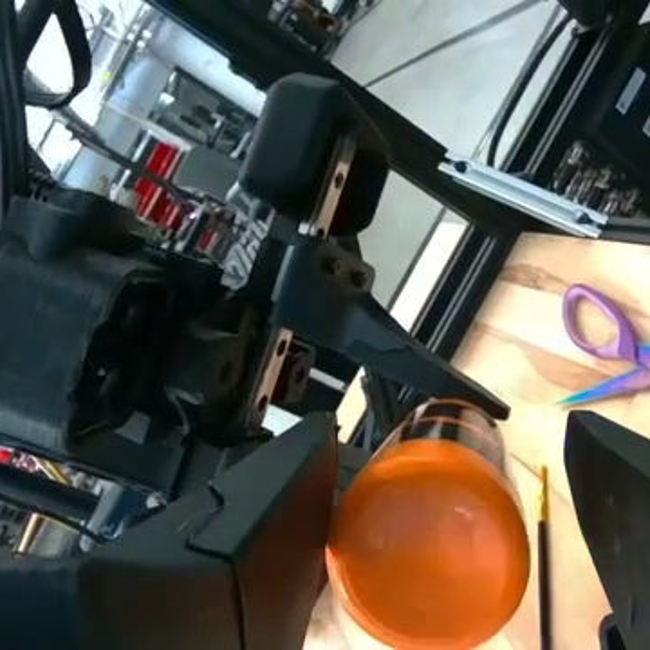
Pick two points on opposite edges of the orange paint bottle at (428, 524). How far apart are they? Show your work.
Physical size ≈ 3.1 cm
Opposite edges: (333, 524), (524, 524)
Apparent size = 524 - 333 = 191 px
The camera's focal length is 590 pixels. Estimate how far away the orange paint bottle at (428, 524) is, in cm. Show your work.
Depth = focal length · physical size / apparent size = 590 · 3.1 / 191 = 9.6 cm
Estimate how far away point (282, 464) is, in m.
0.08
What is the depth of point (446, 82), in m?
3.54
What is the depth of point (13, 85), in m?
0.15
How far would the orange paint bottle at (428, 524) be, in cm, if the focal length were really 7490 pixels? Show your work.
Depth = focal length · physical size / apparent size = 7490 · 3.1 / 191 = 121.6 cm
